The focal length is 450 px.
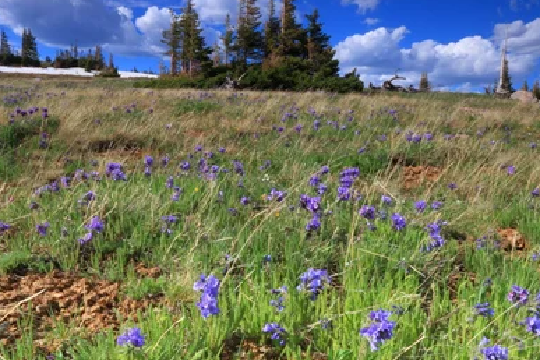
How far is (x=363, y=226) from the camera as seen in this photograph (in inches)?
147

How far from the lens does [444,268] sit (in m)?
3.31

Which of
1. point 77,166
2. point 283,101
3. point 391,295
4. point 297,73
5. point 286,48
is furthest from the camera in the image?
point 286,48

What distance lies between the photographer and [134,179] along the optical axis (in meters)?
5.01

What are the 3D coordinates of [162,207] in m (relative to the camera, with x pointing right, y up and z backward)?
(-0.94, -0.24, -3.86)

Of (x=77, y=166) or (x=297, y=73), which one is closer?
(x=77, y=166)

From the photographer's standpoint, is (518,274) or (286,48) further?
(286,48)

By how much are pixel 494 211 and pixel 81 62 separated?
81.0 m

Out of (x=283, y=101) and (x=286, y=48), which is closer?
(x=283, y=101)

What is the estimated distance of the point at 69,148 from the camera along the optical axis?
7070mm

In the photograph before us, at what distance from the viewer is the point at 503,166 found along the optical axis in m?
6.62

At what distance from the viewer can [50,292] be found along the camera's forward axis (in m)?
2.67

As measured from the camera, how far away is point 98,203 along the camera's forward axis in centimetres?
372

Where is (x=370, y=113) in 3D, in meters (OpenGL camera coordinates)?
(2.34, 1.56, -10.91)

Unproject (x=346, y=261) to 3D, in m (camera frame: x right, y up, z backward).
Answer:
(0.50, -0.54, -3.03)

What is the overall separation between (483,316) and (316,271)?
844 millimetres

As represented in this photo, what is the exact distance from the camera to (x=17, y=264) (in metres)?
2.95

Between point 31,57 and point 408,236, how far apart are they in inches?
3375

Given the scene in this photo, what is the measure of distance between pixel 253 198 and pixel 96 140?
4.12 meters

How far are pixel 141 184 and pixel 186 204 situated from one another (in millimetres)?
663

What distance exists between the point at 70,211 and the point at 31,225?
1.04 feet

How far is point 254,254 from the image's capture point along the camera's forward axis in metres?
3.12

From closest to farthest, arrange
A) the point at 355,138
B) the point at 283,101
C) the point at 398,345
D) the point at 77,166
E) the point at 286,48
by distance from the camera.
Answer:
the point at 398,345 → the point at 77,166 → the point at 355,138 → the point at 283,101 → the point at 286,48
